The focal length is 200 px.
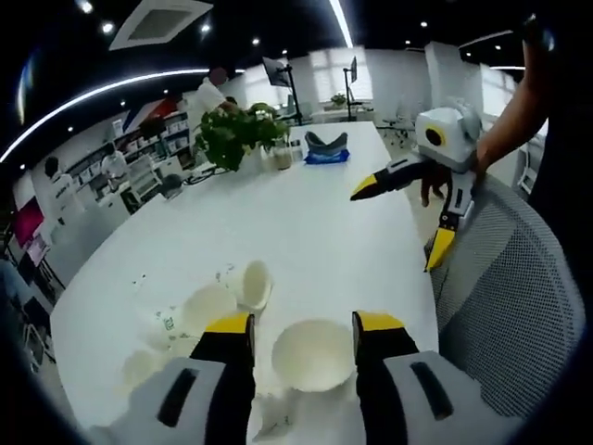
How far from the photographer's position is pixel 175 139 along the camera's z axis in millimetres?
4330

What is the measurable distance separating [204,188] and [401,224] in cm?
78.0

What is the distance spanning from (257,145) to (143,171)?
2675 millimetres

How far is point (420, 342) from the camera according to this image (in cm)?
18.4

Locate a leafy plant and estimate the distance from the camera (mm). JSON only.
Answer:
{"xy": [236, 134], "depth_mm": 634}

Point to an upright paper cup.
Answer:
[311,355]

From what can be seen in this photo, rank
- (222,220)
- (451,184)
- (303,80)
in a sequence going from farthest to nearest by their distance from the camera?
(303,80) > (222,220) > (451,184)

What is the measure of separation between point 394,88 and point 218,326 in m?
5.203

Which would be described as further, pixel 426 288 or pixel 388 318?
pixel 426 288

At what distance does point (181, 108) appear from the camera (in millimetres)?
4450

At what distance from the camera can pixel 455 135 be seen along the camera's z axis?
0.147 m

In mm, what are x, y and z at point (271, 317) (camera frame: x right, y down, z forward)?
(-44, 141, 265)

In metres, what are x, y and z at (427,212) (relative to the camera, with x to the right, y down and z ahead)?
(1.246, -0.093, 1.653)

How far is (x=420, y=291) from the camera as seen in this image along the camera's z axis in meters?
0.246

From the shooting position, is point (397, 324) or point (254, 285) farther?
point (254, 285)

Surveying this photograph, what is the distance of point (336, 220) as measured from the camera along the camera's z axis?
0.433 meters

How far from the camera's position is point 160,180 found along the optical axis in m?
2.476

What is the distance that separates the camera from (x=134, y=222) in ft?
2.278

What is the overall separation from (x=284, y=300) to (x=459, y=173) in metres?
0.302
